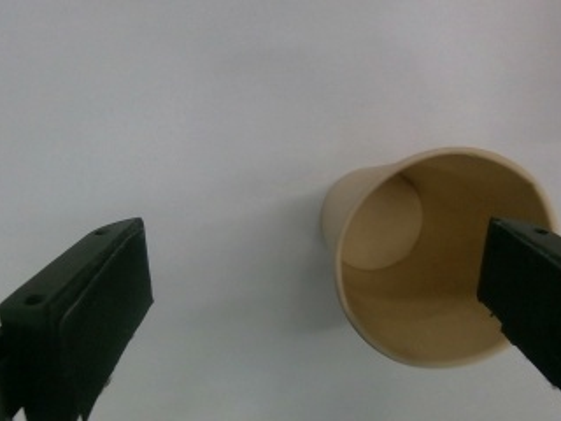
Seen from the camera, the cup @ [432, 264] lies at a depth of 179 millimetres.
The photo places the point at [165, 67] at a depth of 177 millimetres.
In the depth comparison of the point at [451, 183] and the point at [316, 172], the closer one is the point at [451, 183].
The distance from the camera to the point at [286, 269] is 199 millimetres.
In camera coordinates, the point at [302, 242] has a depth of 197 millimetres.
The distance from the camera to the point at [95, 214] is 186 millimetres.
